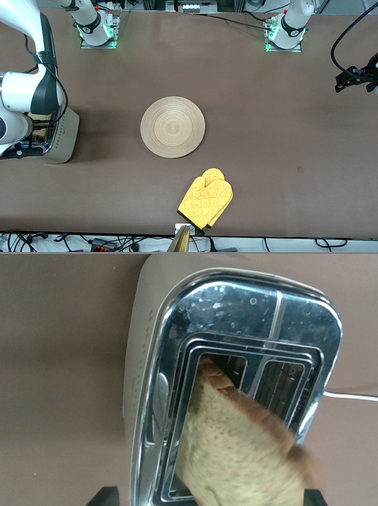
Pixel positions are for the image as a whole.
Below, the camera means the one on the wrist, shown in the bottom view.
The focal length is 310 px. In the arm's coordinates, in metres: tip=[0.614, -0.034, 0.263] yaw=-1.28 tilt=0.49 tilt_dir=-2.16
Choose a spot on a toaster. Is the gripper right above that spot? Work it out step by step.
Toaster: pixel (225, 341)
Spot straight below the gripper: (182, 410)
Offset right in the image ≈ 0.034 m
Offset up in the image ≈ 0.052 m
Image right, in the arm's axes = (cos(yaw), sin(yaw)) = (cos(-1.28), sin(-1.28)) = (0.287, -0.958)
Image up, in the arm's axes = (-sin(yaw), cos(yaw)) = (0.958, 0.287)
Move = offset right · image right + offset up · image up = 0.034 · (0.287, -0.958) + 0.052 · (0.958, 0.287) = (0.060, -0.018) m
New position = tip + move = (0.614, -0.034) + (0.060, -0.018) = (0.674, -0.052) m
Distance to move = √(0.060² + (-0.018)²) = 0.063 m
Lined up (within 0.02 m)? 0.063 ≥ 0.02, so no
